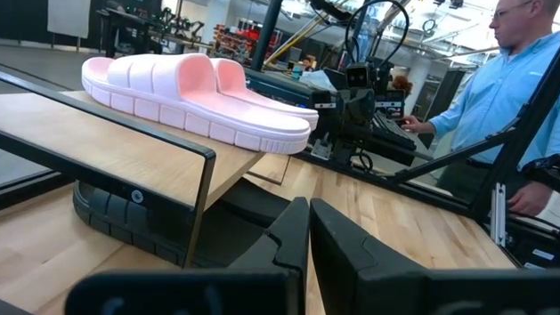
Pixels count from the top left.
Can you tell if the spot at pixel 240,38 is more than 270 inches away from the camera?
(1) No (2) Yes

(1) No

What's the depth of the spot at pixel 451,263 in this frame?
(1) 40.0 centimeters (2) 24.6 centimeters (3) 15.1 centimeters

(1) 40.0 centimeters

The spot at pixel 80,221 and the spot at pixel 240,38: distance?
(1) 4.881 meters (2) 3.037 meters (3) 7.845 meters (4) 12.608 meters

(2) 3.037 meters

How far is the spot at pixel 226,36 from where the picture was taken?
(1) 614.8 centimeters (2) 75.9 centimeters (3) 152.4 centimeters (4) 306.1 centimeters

(4) 306.1 centimeters

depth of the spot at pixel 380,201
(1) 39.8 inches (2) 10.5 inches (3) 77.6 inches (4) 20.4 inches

(4) 20.4 inches

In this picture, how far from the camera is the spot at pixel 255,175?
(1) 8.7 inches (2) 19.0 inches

(2) 19.0 inches

